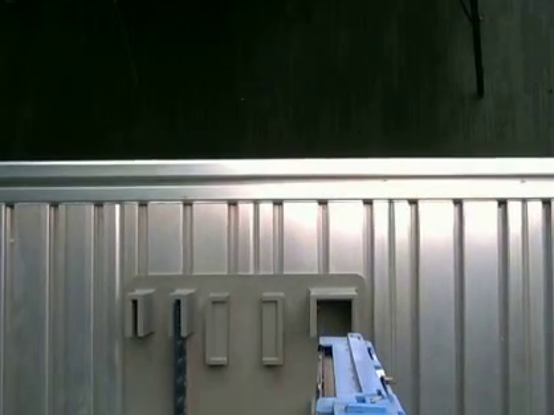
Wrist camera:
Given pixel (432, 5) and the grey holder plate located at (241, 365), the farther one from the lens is pixel (432, 5).
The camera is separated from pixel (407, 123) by 1.3 m.
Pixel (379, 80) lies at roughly 1.3 m from the camera.
